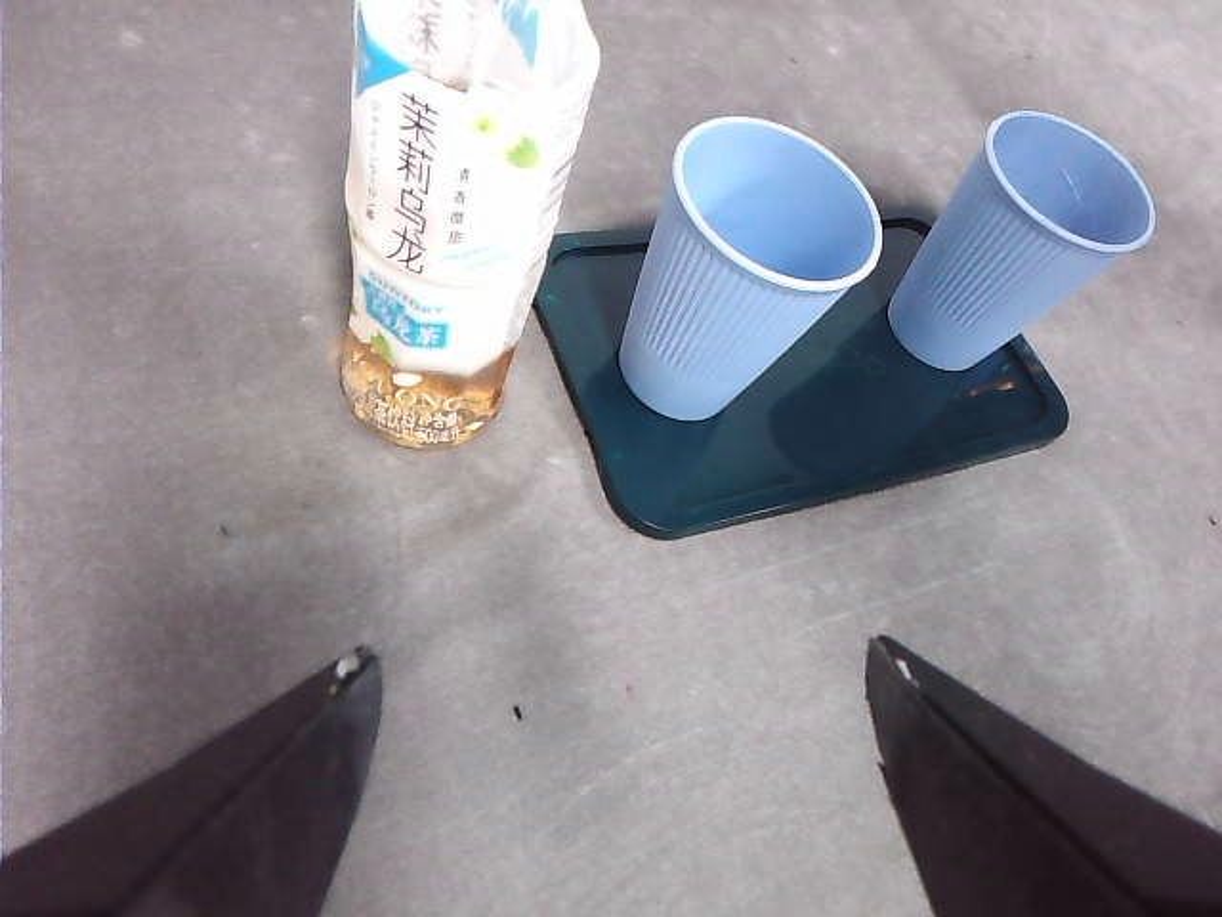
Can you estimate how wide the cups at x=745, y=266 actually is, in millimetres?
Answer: 74
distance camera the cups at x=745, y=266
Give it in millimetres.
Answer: 294
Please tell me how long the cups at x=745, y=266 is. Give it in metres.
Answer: 0.118
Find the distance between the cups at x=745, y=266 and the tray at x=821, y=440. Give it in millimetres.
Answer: 135
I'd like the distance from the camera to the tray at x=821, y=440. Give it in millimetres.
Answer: 406
